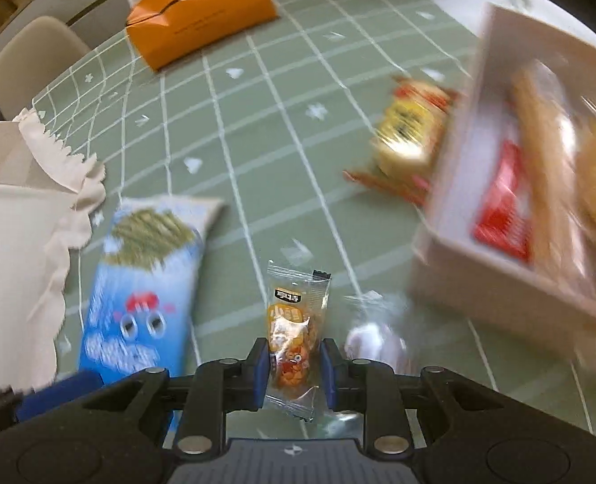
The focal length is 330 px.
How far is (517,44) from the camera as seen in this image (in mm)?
177

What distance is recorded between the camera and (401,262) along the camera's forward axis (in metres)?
0.188

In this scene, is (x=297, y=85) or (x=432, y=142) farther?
(x=297, y=85)

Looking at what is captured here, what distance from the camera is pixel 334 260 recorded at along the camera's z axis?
198mm

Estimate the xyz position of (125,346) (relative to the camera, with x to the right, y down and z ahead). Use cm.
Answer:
(-11.5, 6.8, 19.3)

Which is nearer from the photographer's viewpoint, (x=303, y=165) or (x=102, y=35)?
(x=303, y=165)

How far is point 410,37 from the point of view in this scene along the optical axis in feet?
0.866

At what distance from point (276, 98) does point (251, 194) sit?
96 mm

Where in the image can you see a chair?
(34, 55)

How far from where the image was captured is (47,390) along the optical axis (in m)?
0.131

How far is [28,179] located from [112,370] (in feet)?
1.060

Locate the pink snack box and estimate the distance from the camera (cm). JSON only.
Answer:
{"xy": [508, 279], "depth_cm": 11.7}

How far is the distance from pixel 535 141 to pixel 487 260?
106 mm

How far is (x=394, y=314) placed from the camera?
177mm

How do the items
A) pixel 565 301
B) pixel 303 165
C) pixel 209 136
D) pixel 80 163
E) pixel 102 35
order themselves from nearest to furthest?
pixel 565 301, pixel 303 165, pixel 209 136, pixel 80 163, pixel 102 35

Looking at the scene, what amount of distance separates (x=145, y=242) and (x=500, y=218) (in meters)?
0.232

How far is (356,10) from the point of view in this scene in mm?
299

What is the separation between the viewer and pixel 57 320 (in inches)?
9.05

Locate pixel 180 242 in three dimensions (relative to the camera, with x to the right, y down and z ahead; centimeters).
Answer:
(-7.7, 0.0, 21.0)
